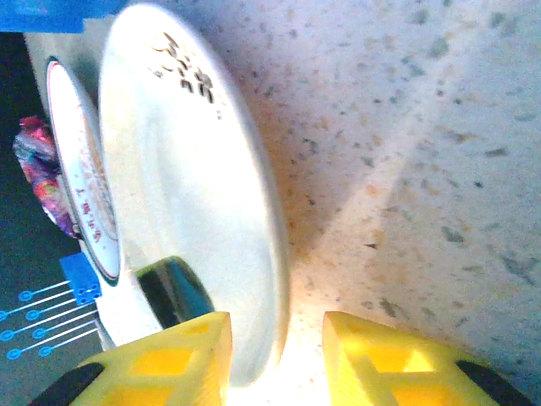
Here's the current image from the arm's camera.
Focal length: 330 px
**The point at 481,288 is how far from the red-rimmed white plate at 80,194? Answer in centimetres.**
34.8cm

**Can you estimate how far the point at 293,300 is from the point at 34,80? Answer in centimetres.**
57.7cm

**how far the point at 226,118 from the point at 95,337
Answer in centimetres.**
65.7cm

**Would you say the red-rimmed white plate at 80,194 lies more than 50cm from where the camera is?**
no

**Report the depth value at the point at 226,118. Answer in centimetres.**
11.1cm

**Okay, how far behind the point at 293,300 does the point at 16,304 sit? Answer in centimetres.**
41.6cm

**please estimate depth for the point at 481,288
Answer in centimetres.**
6.3cm

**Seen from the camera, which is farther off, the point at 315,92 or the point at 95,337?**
the point at 95,337

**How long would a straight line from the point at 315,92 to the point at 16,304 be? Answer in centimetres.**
64.1cm

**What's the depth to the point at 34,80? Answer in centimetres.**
49.7cm

